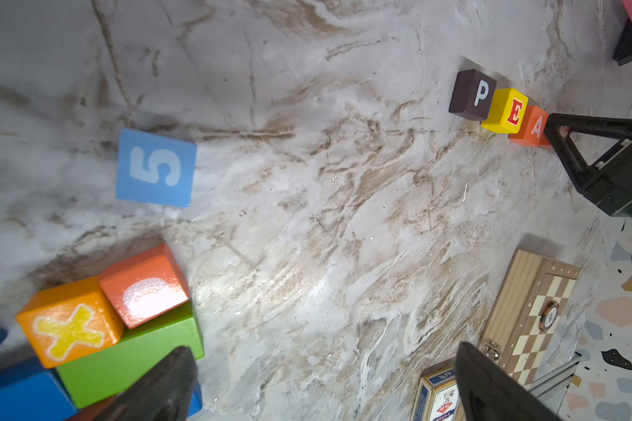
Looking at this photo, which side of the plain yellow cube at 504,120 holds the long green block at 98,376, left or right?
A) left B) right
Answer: A
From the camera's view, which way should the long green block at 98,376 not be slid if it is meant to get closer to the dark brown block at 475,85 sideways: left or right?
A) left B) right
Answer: A
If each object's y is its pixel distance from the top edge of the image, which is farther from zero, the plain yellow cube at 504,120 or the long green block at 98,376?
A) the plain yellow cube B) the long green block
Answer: B
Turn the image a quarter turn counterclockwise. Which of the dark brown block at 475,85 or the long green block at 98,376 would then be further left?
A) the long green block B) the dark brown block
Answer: B
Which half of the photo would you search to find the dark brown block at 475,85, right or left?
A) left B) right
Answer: B
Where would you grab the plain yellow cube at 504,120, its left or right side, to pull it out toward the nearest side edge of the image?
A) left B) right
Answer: B
